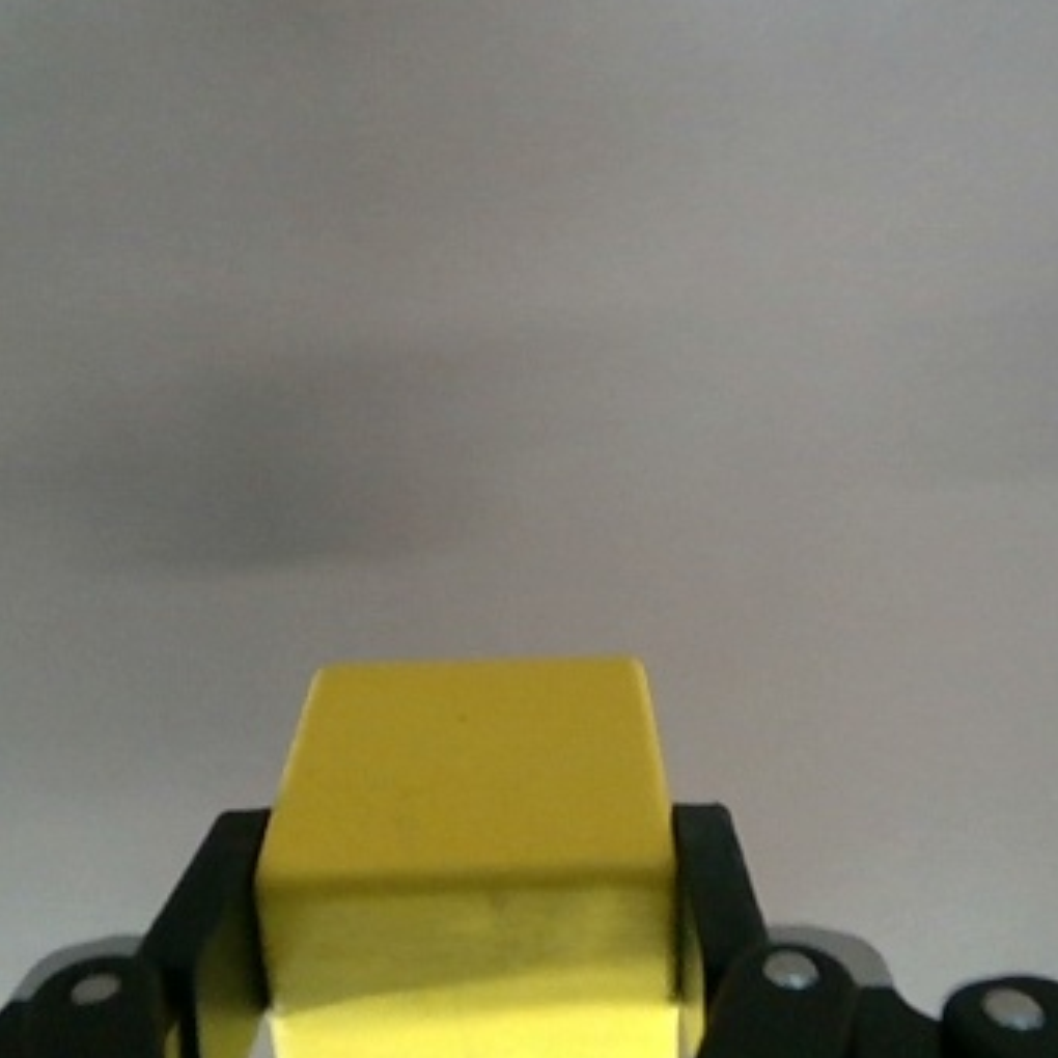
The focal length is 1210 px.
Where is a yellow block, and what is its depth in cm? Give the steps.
Location: (465, 885)
Edge pixels: (259, 913), (673, 913)
Size in the image = 673 - 259 = 414 px
Actual size: about 4.8 cm
Distance from the camera = focal length * actual size / size in the image = 1210 * 4.8 / 414 = 14.0 cm
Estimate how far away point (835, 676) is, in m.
0.389
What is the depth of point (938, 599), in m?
0.375
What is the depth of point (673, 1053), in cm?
14.3
